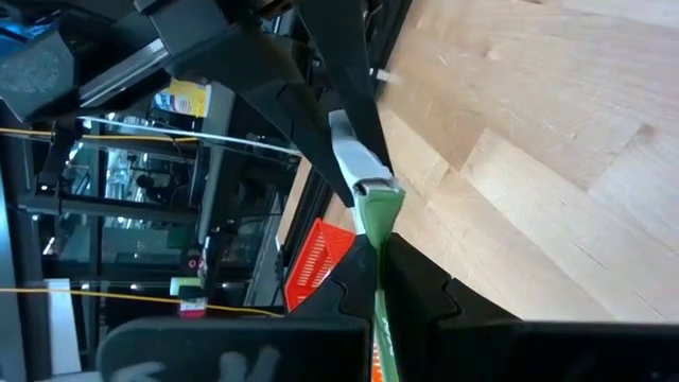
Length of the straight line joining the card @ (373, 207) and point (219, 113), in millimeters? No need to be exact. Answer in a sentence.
The actual distance between the card @ (373, 207) and point (219, 113) is close to 883 mm.
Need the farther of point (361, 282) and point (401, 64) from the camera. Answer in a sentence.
Measured from the camera, the farther of point (361, 282) and point (401, 64) is point (401, 64).
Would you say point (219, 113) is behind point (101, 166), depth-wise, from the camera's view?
no
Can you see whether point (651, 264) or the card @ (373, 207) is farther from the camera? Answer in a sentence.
For point (651, 264) versus the card @ (373, 207), the deeper object is point (651, 264).
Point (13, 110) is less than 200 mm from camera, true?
yes
